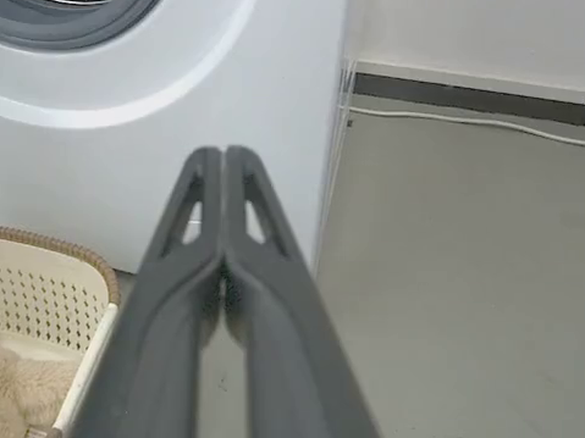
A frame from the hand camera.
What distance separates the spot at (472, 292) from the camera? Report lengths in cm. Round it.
80
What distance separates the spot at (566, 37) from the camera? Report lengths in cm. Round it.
98
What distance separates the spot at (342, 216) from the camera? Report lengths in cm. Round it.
88
